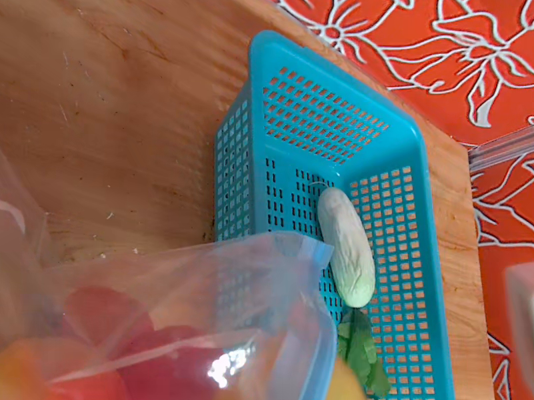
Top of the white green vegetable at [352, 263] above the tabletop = 0.05 meters
